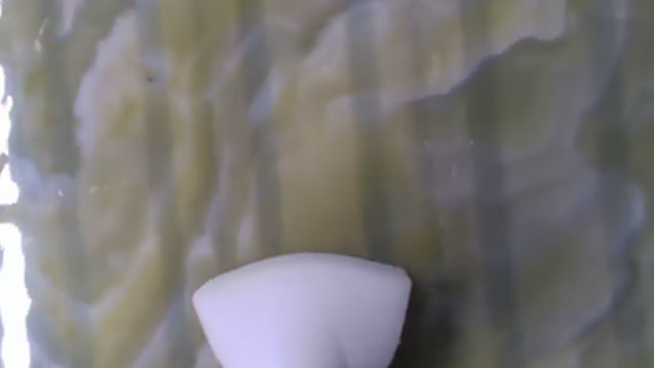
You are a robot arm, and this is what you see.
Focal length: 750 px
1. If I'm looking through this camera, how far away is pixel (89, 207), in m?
Roughly 0.289 metres.
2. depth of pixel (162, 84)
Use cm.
Roughly 28.4 centimetres.
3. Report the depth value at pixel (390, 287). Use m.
Roughly 0.201 metres.
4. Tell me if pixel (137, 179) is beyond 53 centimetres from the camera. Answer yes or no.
No.
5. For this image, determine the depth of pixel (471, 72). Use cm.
Roughly 26.1 centimetres.
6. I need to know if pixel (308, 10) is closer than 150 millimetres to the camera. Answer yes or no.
No.
